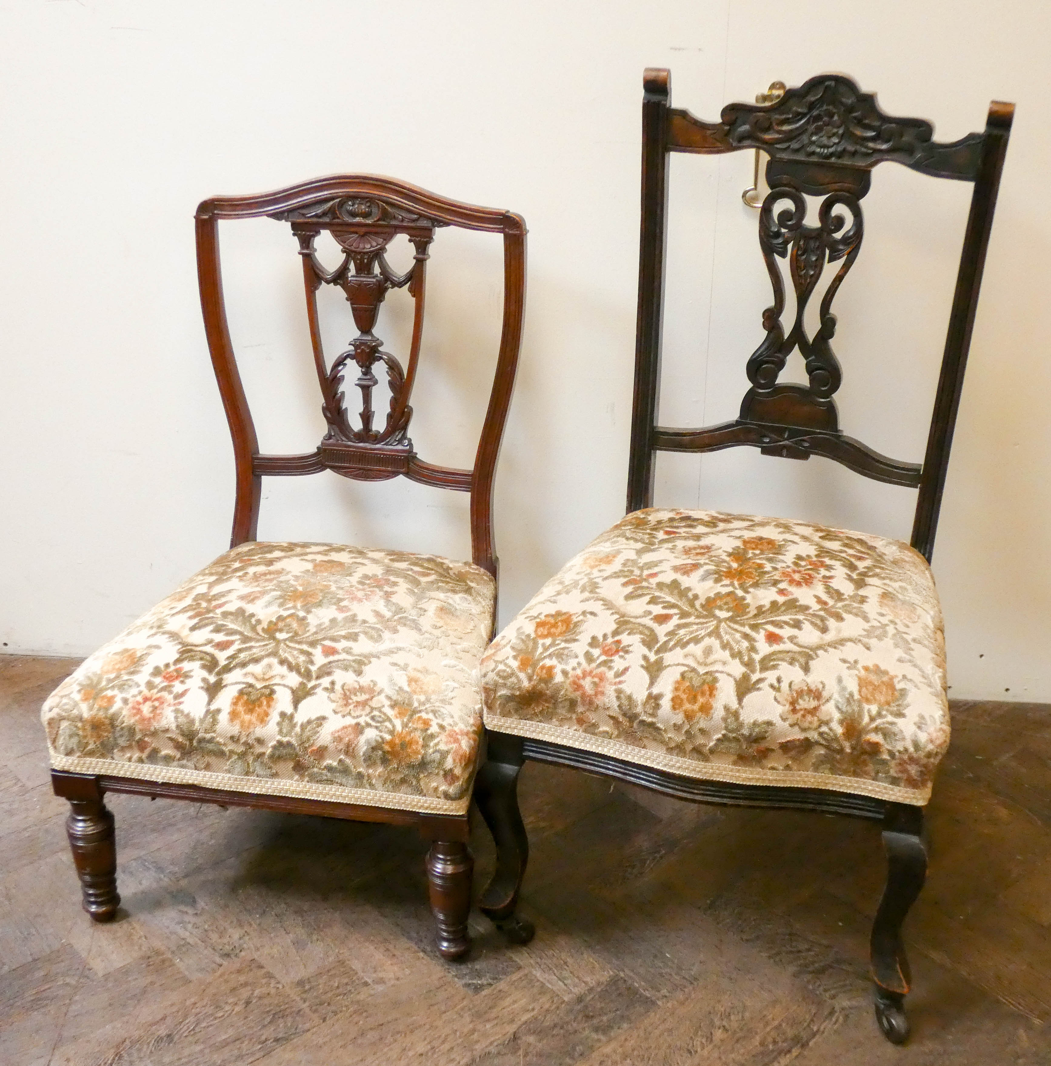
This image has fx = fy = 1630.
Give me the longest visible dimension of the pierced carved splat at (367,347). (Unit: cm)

34.0 cm

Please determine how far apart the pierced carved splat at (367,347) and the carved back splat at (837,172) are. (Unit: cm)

58.6 cm

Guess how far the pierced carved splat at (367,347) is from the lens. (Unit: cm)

197.0 cm

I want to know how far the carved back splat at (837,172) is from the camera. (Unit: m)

1.837 m

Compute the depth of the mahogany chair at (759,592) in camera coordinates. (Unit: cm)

172.5 cm

